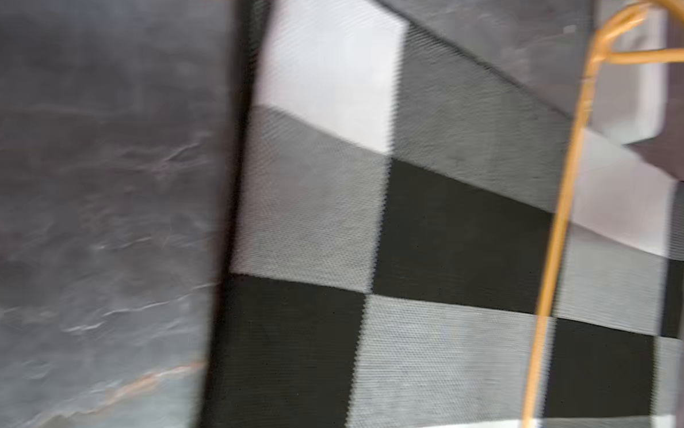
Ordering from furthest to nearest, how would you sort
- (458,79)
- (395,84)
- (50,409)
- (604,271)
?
(604,271), (458,79), (395,84), (50,409)

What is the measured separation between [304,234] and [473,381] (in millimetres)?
148

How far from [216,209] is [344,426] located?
12.3cm

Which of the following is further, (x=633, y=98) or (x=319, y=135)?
(x=633, y=98)

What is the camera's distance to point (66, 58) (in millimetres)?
175

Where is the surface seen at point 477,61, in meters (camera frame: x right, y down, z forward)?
(0.094, -0.097, 0.268)

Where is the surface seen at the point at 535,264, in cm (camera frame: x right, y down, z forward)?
(14.5, 3.5, 27.3)

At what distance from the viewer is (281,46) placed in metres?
0.19

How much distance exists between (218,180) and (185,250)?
0.112 ft

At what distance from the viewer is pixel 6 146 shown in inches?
6.48

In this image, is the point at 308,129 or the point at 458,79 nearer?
the point at 308,129

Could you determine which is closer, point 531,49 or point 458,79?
point 458,79

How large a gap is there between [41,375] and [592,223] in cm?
36.2

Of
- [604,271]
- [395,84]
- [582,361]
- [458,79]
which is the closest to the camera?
[395,84]

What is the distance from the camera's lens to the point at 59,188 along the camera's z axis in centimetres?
17.0

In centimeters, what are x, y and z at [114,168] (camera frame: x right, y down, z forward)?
(-9.4, -1.7, 17.8)

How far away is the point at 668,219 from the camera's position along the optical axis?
359mm

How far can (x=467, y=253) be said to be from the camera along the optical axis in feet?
0.81

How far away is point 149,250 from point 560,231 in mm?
270

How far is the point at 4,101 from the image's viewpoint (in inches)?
6.53

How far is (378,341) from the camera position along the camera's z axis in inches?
8.33

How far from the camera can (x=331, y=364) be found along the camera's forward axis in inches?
7.79

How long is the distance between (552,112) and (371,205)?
0.18 m
